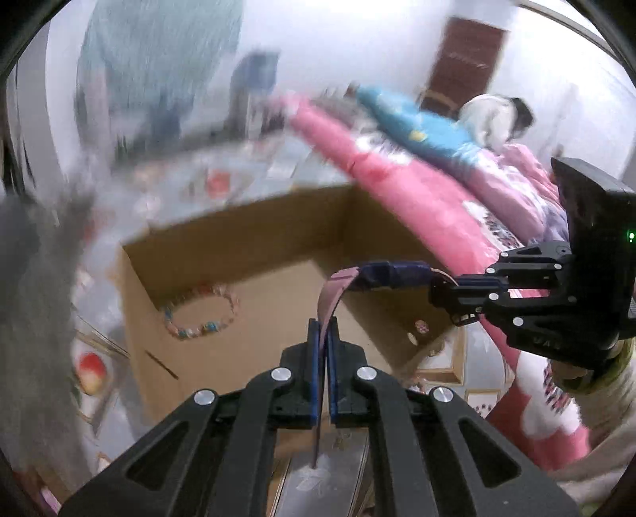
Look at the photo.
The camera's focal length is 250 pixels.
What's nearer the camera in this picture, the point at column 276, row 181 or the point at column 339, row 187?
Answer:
the point at column 339, row 187
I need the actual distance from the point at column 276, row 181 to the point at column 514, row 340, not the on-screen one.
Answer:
18.3 in
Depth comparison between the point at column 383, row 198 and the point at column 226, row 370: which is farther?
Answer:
the point at column 383, row 198
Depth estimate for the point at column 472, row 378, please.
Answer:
10.6 in
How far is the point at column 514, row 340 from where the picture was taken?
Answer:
4.0 in
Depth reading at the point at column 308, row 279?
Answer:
12.9 in
